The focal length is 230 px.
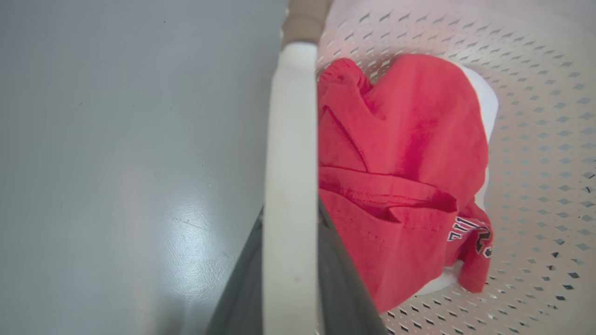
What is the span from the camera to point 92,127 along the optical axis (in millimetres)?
297

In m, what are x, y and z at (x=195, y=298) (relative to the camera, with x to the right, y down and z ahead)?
(-0.147, 0.200, 0.322)

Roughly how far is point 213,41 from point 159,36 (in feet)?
0.25

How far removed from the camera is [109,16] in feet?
0.99

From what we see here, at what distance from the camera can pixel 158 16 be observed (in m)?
0.32

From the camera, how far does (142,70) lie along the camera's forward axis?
31.8 centimetres

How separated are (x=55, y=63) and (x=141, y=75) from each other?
10.4 centimetres

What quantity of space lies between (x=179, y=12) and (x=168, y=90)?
0.397 ft

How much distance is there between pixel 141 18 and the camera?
31.5cm

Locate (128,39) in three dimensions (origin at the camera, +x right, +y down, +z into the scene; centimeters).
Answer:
(-24.0, -17.5, 31.1)

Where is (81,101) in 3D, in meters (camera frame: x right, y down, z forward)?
(-0.291, -0.083, 0.293)

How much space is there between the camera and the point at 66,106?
286 millimetres

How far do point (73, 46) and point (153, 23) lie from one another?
0.11 m

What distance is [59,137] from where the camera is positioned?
282mm

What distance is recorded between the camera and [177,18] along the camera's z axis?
331mm

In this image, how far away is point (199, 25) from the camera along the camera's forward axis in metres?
0.34

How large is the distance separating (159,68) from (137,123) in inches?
3.43
